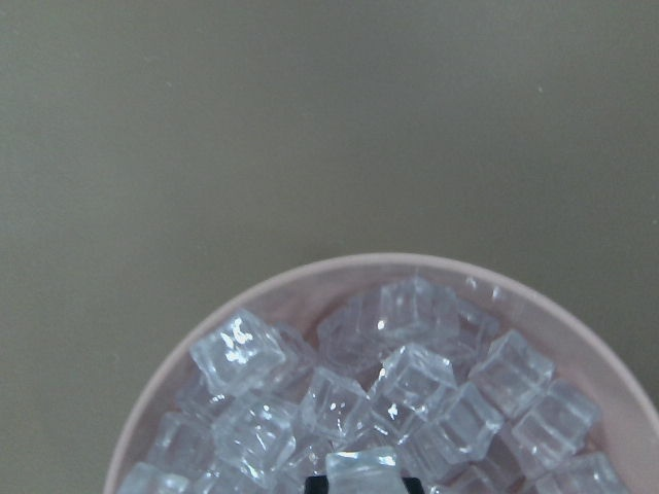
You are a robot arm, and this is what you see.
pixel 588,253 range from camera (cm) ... 25.9
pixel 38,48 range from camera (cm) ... 28.4
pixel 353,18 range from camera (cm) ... 27.6
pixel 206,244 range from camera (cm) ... 26.9
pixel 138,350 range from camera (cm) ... 26.5
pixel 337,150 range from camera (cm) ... 27.0
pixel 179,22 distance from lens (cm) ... 28.1
